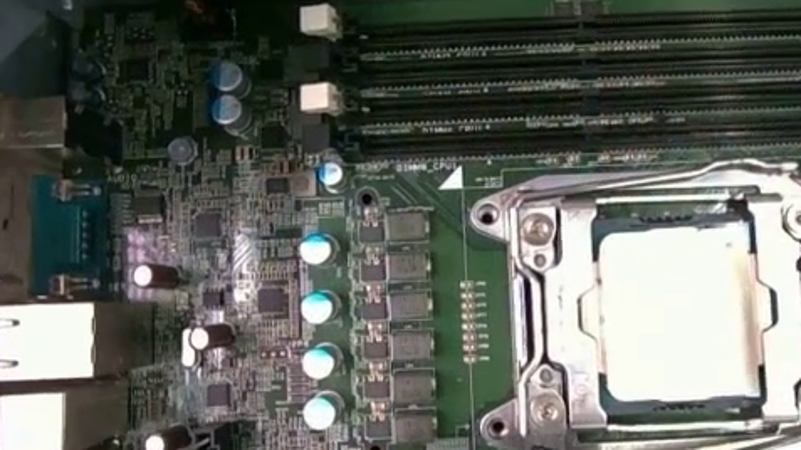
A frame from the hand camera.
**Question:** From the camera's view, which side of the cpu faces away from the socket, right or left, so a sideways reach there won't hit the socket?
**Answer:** right

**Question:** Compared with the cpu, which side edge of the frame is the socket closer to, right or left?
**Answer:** left

